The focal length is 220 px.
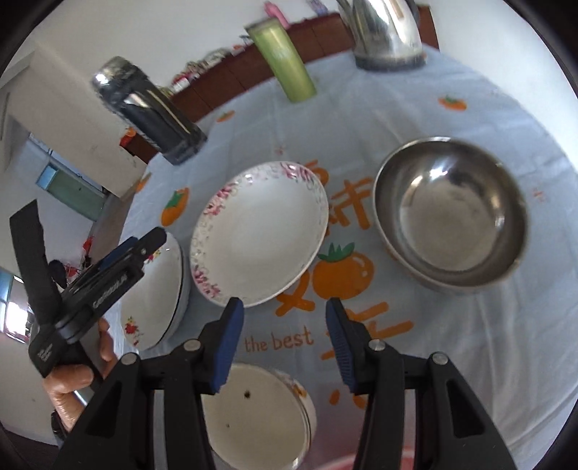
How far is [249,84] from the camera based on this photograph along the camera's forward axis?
164.2 cm

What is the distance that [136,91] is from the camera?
0.286 meters

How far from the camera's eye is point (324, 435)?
0.135 m

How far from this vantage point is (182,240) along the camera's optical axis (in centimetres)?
33.0

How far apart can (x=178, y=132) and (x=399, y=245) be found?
19.00 inches

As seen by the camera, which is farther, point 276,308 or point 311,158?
point 311,158

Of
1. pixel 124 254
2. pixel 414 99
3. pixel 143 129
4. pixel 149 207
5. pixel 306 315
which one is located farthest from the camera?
pixel 149 207

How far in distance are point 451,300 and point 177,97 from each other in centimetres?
244.7

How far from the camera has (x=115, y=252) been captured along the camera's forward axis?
0.640 ft

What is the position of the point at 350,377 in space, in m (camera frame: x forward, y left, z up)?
(0.068, -0.025, -0.047)

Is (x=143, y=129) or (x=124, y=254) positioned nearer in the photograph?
(x=124, y=254)

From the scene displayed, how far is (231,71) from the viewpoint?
1.507m

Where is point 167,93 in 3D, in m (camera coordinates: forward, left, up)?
(1.709, 1.230, 1.659)

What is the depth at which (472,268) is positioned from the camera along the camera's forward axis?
0.384 feet

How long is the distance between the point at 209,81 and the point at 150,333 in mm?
2183

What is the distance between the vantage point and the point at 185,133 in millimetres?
414

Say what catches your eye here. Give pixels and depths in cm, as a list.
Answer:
- pink-flowered plate (258, 231): 26.1 cm
- white bowl (260, 416): 16.6 cm
- steel bowl (451, 213): 13.5 cm

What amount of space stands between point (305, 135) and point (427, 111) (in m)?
0.190
